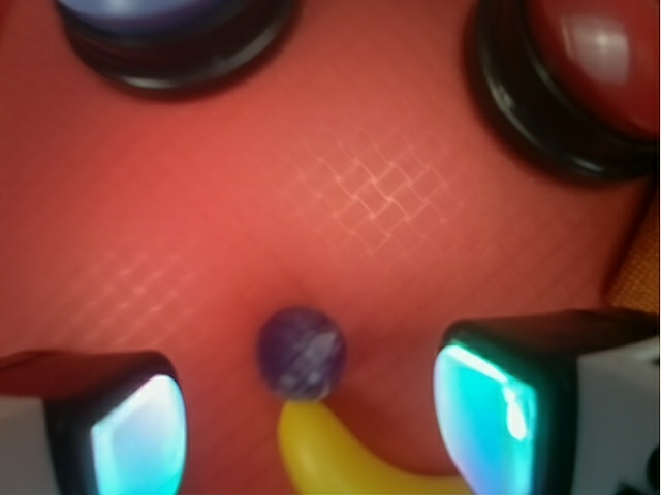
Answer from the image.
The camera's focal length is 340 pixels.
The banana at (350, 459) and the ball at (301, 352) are 0.04 meters apart.
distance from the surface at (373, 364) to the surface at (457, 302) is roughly 0.03 meters
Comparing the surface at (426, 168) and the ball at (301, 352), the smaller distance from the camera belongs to the ball at (301, 352).
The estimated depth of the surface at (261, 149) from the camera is 0.11 meters.
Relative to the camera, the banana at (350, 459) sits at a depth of 0.09 meters.
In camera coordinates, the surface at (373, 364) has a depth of 0.11 meters.
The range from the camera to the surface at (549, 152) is 0.10 meters.
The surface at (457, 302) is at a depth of 0.11 meters.
